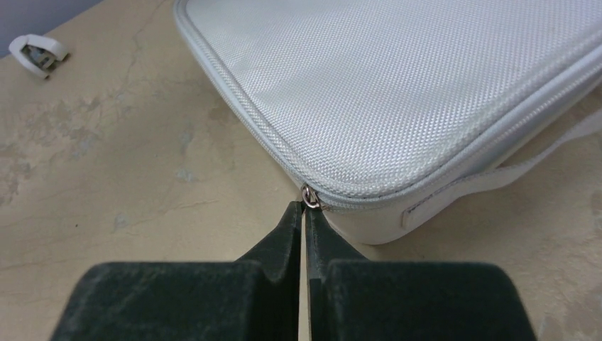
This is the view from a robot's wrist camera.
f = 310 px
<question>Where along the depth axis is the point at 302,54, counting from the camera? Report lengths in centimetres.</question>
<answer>Maybe 16.4 centimetres.</answer>
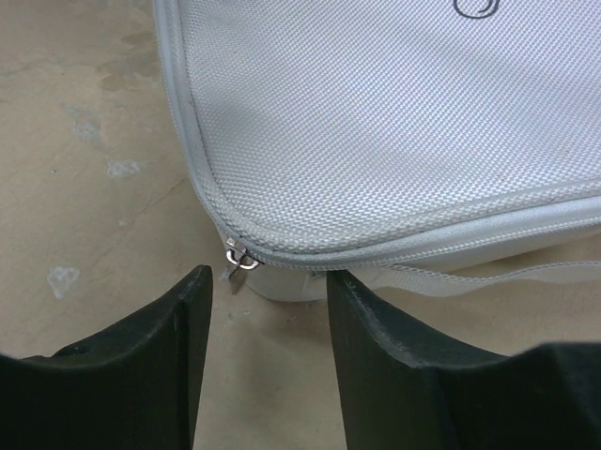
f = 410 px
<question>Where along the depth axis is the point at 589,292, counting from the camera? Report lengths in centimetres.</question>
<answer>Maybe 21.9 centimetres.</answer>
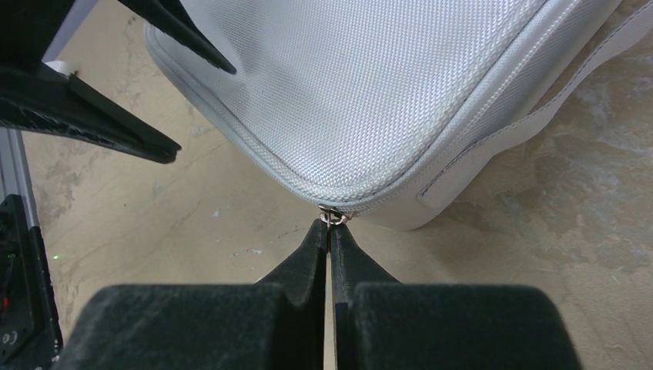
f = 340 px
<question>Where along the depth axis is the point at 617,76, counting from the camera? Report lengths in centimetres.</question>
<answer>Maybe 17.4 centimetres.</answer>
